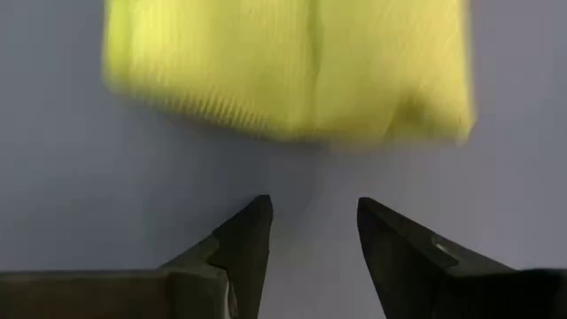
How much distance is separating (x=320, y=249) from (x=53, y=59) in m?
0.102

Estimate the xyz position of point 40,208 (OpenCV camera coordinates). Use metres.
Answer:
(-0.066, 0.012, 0.077)

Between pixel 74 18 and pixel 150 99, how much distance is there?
0.026 metres

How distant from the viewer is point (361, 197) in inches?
4.54

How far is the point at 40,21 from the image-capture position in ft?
0.228

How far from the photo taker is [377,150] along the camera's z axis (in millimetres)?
114

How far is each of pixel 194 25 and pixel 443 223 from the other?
5.22 inches

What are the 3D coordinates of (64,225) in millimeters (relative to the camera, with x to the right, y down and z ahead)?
(-62, 18, 79)

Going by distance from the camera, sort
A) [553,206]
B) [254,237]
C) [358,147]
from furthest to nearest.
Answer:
[553,206]
[358,147]
[254,237]

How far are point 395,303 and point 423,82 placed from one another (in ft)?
0.201

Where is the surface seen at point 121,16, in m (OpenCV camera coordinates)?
(-0.040, -0.036, 0.070)

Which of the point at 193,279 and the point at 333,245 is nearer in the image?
the point at 193,279

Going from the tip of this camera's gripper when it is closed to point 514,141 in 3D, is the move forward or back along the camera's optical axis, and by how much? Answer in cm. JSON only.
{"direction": "forward", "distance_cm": 3.3}

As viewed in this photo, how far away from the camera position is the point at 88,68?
2.94 inches

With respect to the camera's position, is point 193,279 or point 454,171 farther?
point 454,171

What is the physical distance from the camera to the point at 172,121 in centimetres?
8.5

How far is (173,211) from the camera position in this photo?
89mm

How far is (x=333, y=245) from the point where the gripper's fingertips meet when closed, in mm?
17

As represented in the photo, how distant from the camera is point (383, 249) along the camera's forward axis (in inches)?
3.26

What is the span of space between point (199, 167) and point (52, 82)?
0.141 feet

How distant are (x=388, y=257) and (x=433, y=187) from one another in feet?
0.208

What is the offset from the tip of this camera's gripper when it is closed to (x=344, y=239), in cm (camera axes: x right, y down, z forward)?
(1.3, 1.2, 0.6)

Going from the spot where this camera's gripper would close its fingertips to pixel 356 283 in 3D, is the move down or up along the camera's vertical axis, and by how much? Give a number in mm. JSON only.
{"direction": "down", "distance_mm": 33}

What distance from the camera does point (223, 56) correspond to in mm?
77

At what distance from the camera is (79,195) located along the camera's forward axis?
0.079 m

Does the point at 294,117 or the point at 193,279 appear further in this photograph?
the point at 294,117

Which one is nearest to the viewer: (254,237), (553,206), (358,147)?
(254,237)
